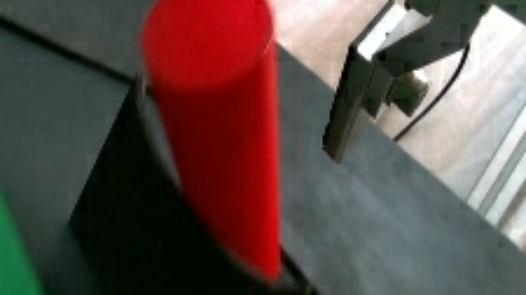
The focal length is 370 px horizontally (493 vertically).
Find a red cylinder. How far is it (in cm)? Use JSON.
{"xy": [209, 43], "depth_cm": 12.7}
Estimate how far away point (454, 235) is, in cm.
39.0
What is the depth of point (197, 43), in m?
0.13
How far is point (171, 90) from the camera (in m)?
0.12
